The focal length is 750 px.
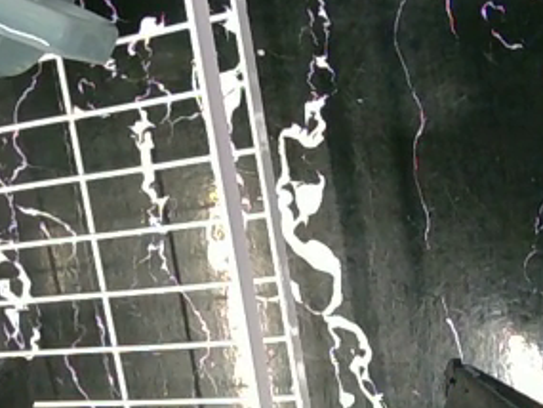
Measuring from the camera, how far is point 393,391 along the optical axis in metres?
0.346

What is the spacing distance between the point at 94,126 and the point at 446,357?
203mm

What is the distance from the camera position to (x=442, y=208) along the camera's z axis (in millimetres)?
331

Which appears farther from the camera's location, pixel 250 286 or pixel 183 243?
pixel 183 243

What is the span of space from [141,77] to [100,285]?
0.353ft

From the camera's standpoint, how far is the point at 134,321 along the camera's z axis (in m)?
0.381

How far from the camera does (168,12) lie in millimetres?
356

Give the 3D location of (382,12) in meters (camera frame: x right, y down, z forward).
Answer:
(0.047, -0.081, 0.329)

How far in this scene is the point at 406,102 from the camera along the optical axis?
0.331 m

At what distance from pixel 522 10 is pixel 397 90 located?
58mm

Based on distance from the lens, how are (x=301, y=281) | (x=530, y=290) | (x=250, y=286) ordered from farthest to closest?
(x=301, y=281) → (x=530, y=290) → (x=250, y=286)

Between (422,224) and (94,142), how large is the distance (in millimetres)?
165

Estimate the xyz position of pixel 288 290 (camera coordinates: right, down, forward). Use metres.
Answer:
(0.007, 0.038, 0.324)

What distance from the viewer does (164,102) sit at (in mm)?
361

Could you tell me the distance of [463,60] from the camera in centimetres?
32.2

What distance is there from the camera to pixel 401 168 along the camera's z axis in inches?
13.15

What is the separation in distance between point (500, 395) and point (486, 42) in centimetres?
22.7

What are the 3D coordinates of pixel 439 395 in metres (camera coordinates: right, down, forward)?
(0.077, 0.088, 0.340)

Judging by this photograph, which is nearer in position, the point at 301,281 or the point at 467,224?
the point at 467,224

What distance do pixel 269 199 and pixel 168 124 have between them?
61mm

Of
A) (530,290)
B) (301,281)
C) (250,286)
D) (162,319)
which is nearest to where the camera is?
(250,286)

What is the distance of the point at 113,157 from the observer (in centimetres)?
37.3
